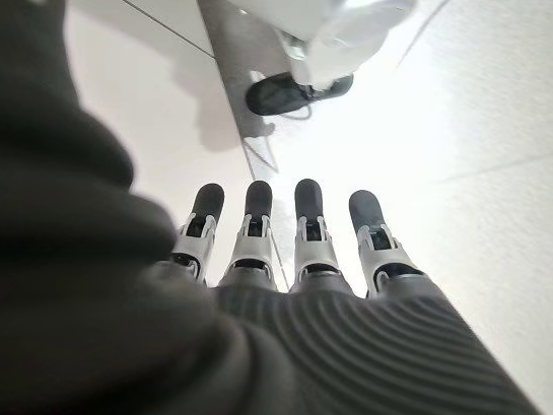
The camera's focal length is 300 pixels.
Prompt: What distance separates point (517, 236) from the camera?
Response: 53.7 cm.

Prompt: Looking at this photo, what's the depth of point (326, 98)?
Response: 49.5 cm.

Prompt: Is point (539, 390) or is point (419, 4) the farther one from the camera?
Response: Point (539, 390).

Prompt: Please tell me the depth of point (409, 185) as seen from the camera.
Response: 53.4 cm.

